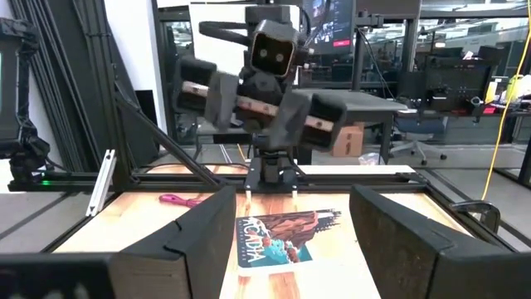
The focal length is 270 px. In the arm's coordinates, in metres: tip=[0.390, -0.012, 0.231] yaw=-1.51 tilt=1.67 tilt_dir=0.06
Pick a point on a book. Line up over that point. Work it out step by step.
Book: pixel (285, 237)
Going straight down, the gripper lands: below the image
Error right in the image ≈ 0.020 m
Error up in the image ≈ 0.305 m
Image right, in the arm's axes = (cos(yaw), sin(yaw)) = (cos(-1.51), sin(-1.51)) = (0.061, -0.998)
Image up, in the arm's axes = (-sin(yaw), cos(yaw)) = (0.998, 0.061)
Move = error right × image right + error up × image up = 0.020 × (0.061, -0.998) + 0.305 × (0.998, 0.061) = (0.306, -0.001) m
Target = tip + move = (0.390, -0.012) + (0.306, -0.001) = (0.696, -0.013) m
Length of the move = √(0.306² + (-0.001)²) = 0.306 m
Lined up already (within 0.02 m)? 0.306 ≥ 0.02, so no
